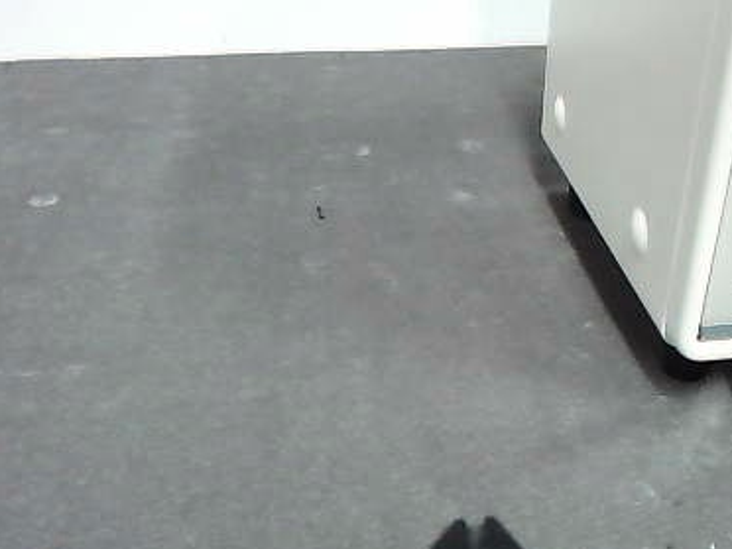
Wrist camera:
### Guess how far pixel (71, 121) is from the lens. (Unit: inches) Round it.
Approximately 24 inches.

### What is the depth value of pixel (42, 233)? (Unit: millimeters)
Approximately 470 millimeters.

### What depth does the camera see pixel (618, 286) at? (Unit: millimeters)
Approximately 402 millimeters.

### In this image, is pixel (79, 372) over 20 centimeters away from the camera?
Yes.

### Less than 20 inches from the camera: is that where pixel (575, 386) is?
Yes.

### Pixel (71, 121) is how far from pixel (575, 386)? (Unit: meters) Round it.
Approximately 0.40 meters.

